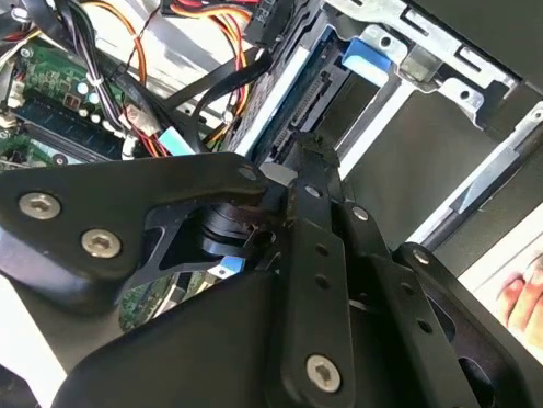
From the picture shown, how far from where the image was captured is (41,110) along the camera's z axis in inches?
11.78

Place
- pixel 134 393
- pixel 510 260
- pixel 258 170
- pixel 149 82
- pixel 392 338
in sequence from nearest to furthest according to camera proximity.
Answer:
pixel 134 393 → pixel 392 338 → pixel 258 170 → pixel 149 82 → pixel 510 260

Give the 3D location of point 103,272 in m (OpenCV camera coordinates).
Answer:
(-0.026, 0.010, 0.067)

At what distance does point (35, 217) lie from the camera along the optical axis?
6.9cm

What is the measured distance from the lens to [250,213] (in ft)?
0.359

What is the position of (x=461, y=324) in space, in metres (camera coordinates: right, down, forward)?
(0.045, 0.028, 0.103)

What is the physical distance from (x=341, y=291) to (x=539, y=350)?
14.72 inches

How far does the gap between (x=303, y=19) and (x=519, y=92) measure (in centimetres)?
9.7

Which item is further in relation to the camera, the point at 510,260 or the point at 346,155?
the point at 510,260

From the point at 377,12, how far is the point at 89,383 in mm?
122

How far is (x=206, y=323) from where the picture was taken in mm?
71

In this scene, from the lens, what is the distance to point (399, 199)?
24.8 cm

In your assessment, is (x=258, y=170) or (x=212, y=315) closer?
(x=212, y=315)

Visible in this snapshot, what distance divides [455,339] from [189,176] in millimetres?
73

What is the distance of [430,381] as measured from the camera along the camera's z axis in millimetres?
71

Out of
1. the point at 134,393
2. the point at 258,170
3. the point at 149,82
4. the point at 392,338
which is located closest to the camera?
the point at 134,393

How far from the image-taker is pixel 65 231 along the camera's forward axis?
7.0 cm

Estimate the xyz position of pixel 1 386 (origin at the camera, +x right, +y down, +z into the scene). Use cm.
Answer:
(-20.4, 13.8, 33.4)

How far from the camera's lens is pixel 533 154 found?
149mm

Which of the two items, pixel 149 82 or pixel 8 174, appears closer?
pixel 8 174

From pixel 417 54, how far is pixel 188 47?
0.195m

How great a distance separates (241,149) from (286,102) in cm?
2.8

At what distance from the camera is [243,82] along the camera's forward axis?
0.203 metres
